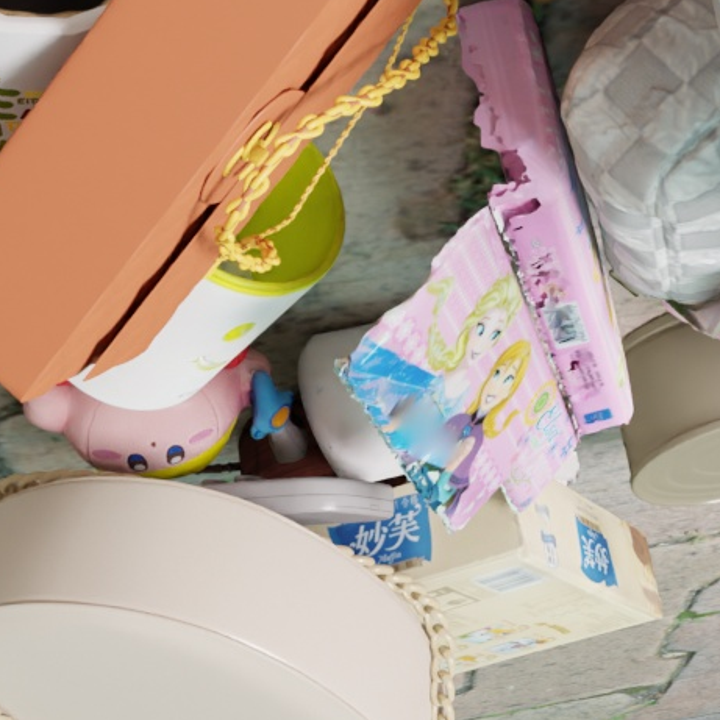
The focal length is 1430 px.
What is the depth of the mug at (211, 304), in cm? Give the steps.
Opposite edges: (108, 405), (337, 180)
True size: about 12.1 cm
Size in pixels = sqrt((337 - 108)^2 + (405 - 180)^2) = 321 px
Depth = focal length * true size / size in pixels = 1430 * 12.1 / 321 = 53.9 cm
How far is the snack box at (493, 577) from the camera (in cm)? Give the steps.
Opposite edges: (329, 530), (660, 618)
True size: about 18.4 cm
Size in pixels = sqrt((660 - 329)^2 + (618 - 530)^2) = 342 px
Depth = focal length * true size / size in pixels = 1430 * 18.4 / 342 = 76.9 cm
